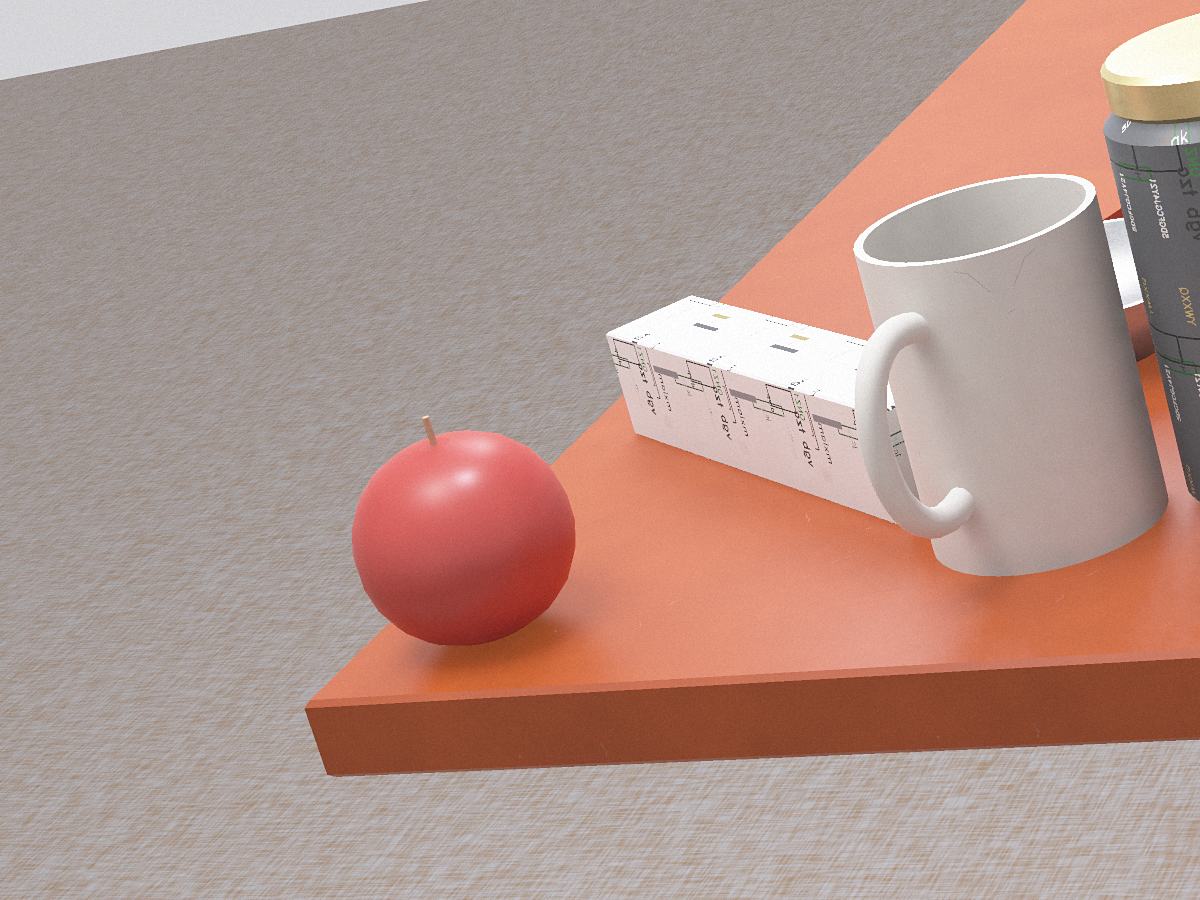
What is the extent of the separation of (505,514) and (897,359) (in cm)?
14.1

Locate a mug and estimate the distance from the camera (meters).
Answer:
(1005, 378), 0.973 meters

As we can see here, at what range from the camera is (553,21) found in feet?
19.392

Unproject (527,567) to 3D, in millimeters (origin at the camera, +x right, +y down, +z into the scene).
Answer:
(-24, 39, 1039)

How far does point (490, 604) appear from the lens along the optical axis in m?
1.039

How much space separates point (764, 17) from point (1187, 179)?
4544 millimetres

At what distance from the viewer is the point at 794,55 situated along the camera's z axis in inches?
201.00

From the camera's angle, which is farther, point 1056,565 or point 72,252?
point 72,252

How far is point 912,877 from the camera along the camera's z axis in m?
2.435

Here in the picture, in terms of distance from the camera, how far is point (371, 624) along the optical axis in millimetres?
3263

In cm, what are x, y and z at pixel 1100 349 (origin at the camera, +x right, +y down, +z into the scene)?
(15.7, -3.1, 98.1)

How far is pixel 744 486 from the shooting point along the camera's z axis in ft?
3.743

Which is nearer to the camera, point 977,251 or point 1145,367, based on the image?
point 977,251

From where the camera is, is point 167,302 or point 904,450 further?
point 167,302

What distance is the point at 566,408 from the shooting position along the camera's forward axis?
374.4 centimetres

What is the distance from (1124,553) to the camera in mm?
991

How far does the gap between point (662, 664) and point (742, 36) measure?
14.451 ft

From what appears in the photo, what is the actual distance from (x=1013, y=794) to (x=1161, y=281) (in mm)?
1594
